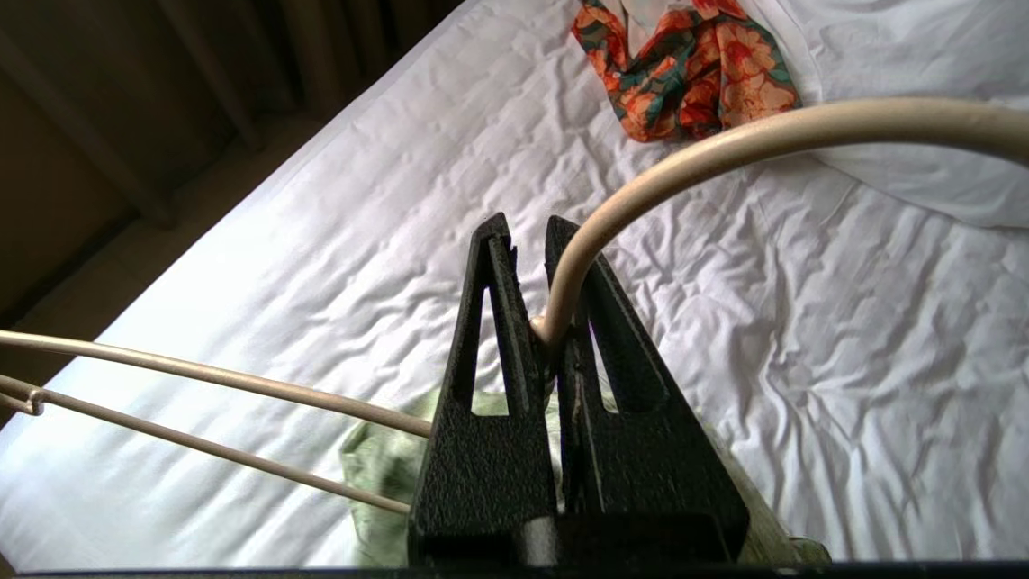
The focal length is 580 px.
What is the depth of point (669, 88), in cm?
81.5
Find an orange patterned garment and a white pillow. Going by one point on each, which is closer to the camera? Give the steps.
Orange patterned garment: pixel (704, 80), depth ≈ 80.7 cm
White pillow: pixel (907, 13), depth ≈ 69.8 cm
Depths: 69.8 < 80.7
Closer: white pillow
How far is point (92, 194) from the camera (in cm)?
170.1
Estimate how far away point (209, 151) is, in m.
1.914
